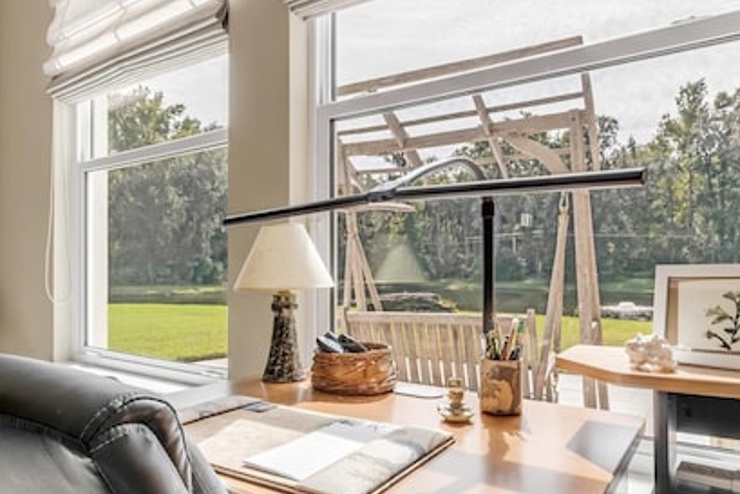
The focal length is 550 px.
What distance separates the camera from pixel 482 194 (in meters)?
1.10

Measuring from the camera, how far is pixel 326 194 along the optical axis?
5.58 ft

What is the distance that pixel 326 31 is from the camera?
1.76 meters

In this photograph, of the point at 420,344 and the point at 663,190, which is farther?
the point at 420,344

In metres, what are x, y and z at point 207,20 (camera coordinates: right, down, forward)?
(-0.55, -0.77, 1.90)

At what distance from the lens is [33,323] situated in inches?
105

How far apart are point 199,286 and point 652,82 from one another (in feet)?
5.47

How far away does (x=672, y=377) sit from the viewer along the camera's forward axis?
824 millimetres

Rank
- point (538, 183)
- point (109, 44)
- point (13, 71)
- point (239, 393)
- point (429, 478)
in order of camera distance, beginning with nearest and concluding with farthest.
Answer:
point (429, 478) < point (538, 183) < point (239, 393) < point (109, 44) < point (13, 71)

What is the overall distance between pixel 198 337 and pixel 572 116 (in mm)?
1590

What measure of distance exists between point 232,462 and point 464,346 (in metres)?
0.77

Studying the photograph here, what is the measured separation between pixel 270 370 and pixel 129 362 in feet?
4.27

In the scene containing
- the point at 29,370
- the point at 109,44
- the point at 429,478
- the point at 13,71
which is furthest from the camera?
the point at 13,71

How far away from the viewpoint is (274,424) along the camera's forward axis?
101cm

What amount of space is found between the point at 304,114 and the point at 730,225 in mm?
1176

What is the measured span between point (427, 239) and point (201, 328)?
1.08 meters

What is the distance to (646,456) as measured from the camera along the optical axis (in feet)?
3.95

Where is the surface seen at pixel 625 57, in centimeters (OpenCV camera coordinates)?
(57, -42, 125)

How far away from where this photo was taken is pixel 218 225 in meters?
2.08

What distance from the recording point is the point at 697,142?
1174 mm

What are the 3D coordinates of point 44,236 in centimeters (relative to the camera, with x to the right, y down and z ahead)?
(-155, -5, 262)

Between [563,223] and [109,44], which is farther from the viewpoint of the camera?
[109,44]
